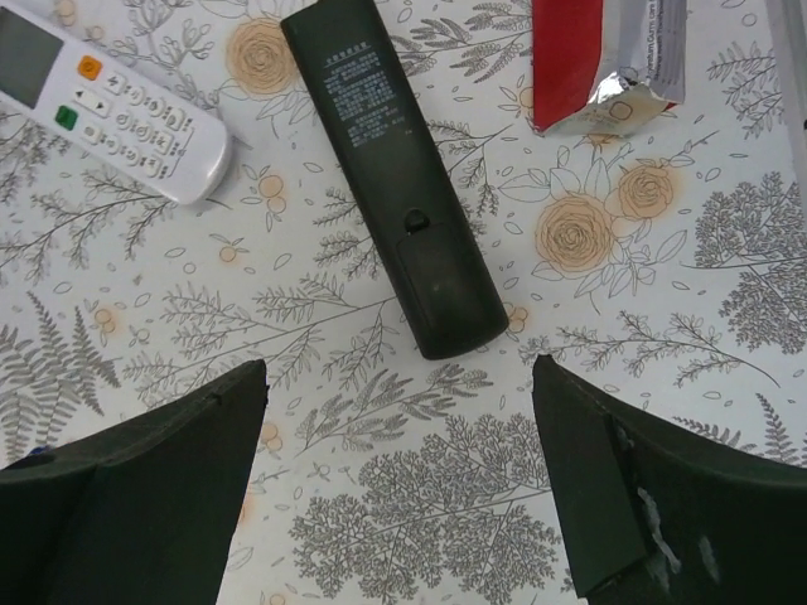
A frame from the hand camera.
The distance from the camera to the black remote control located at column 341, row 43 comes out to 0.232 meters.
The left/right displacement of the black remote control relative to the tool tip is 0.029 meters left.
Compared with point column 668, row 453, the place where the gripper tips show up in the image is higher.
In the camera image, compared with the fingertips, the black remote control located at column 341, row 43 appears higher.
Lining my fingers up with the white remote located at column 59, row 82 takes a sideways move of 0.165 meters left.
